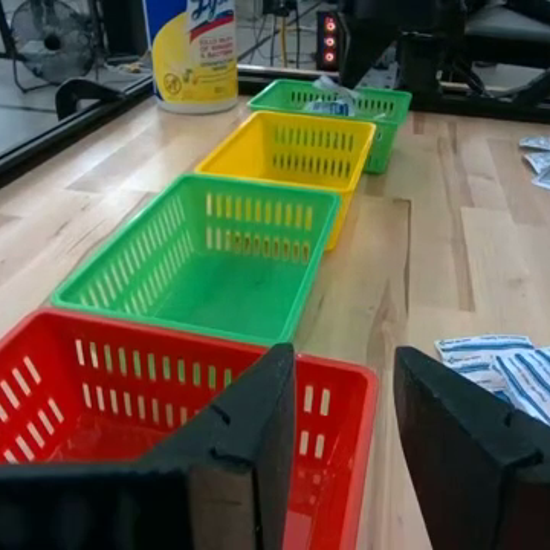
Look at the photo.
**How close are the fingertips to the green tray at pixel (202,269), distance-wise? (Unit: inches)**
10.8 in.

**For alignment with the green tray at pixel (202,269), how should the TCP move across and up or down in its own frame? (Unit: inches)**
3.4 in left, then 2.5 in down.

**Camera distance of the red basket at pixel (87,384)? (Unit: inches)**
9.8 in.

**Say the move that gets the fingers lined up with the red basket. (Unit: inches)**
4.7 in left, then 3.1 in down.

